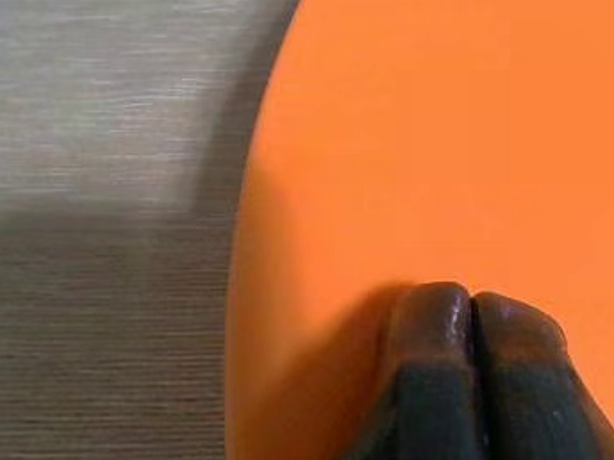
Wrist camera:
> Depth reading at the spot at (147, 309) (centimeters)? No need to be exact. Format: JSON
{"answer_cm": 16}
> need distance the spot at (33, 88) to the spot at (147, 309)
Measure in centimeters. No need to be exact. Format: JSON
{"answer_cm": 10}
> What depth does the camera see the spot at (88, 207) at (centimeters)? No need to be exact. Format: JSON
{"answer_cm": 19}
